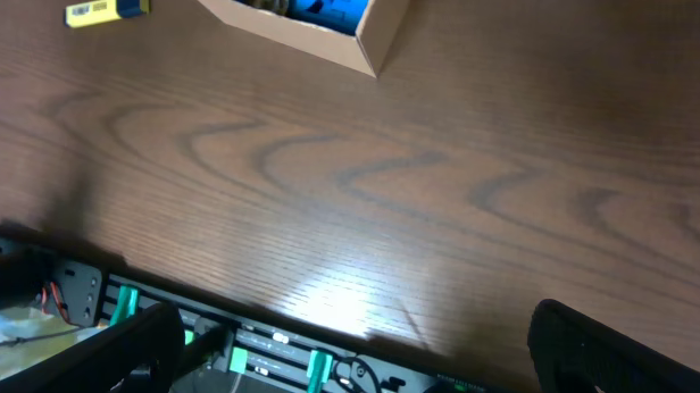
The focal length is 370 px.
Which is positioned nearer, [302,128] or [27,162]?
[302,128]

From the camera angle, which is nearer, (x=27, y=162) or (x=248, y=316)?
(x=248, y=316)

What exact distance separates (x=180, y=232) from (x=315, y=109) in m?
0.21

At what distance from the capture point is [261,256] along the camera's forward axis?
405mm

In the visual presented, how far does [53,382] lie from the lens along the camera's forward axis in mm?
61

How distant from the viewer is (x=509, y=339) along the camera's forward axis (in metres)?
0.35

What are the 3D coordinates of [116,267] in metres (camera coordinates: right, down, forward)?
(-0.282, 0.086, 0.445)

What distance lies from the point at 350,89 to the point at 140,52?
26.7 cm

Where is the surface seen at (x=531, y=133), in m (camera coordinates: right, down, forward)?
(0.173, -0.060, 0.348)

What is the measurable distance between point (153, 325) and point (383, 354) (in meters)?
0.32

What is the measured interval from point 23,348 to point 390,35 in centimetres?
52.4

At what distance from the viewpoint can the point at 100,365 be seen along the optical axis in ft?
0.23

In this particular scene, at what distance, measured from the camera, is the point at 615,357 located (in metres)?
0.06

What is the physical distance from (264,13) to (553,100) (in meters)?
0.28

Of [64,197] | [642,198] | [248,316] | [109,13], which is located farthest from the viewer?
[64,197]

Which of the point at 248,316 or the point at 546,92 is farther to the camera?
the point at 248,316

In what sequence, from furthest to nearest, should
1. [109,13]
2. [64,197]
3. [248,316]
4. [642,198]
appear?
[64,197] → [109,13] → [248,316] → [642,198]

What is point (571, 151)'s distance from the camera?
340 mm

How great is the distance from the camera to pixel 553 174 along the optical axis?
34.3 centimetres

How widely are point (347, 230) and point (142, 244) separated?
0.820 feet

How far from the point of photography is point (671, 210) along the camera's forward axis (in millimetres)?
322

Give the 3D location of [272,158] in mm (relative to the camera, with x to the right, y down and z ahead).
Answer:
(-85, -42, 404)

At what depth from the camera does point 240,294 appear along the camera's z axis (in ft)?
1.34
